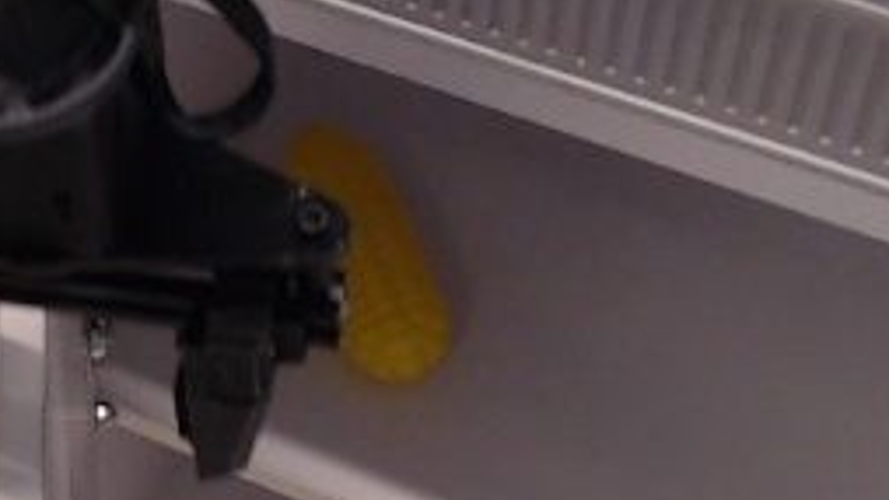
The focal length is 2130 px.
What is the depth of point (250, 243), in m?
0.345
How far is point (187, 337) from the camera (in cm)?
35.6
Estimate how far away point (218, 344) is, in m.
0.354
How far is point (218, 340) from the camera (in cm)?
35.4
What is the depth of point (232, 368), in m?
0.358
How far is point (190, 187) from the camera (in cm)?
35.3
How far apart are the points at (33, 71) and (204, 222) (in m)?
0.056
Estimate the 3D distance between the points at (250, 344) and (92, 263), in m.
0.030
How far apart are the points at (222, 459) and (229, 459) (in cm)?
0.1
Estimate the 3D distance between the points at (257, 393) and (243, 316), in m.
0.017
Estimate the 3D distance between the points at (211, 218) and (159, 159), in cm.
1.5
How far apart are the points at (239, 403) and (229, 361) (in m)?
0.013
